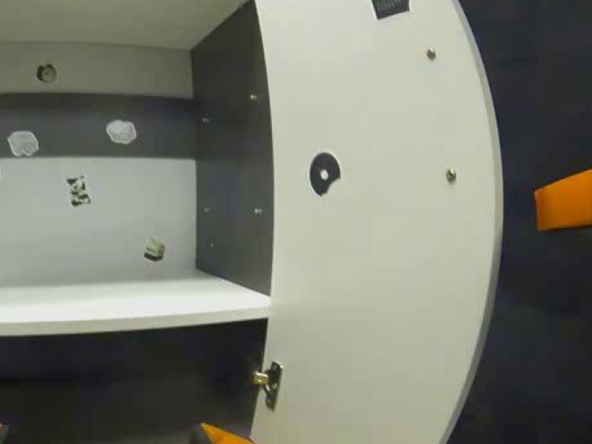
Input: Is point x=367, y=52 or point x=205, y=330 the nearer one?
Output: point x=367, y=52
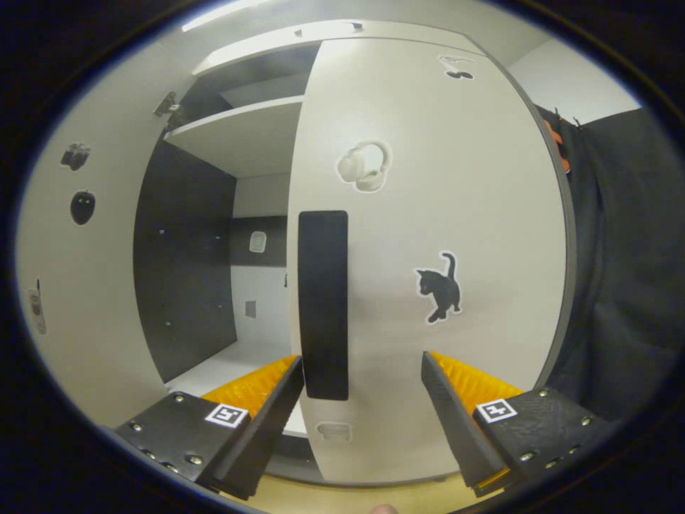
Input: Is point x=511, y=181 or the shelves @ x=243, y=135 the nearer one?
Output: point x=511, y=181
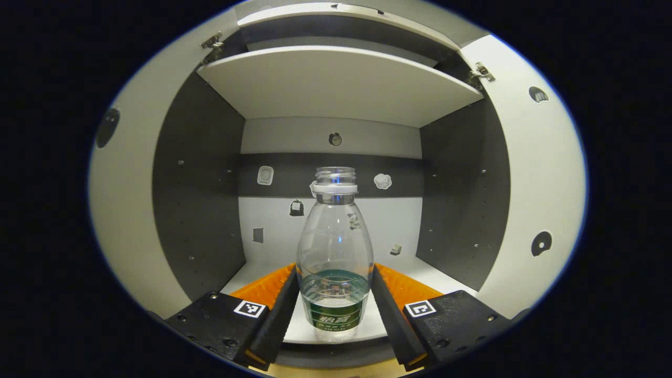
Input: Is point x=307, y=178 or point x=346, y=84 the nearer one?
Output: point x=346, y=84
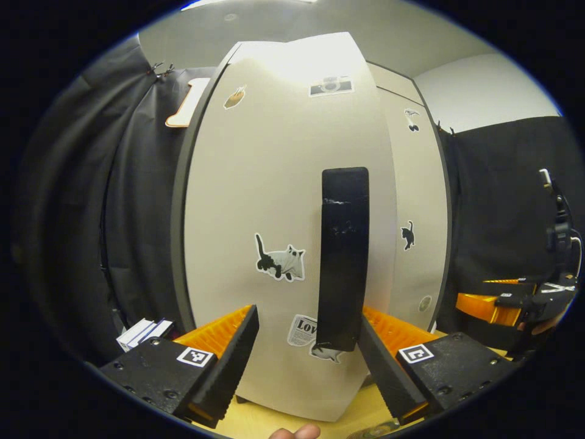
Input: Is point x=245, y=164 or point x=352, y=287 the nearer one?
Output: point x=352, y=287
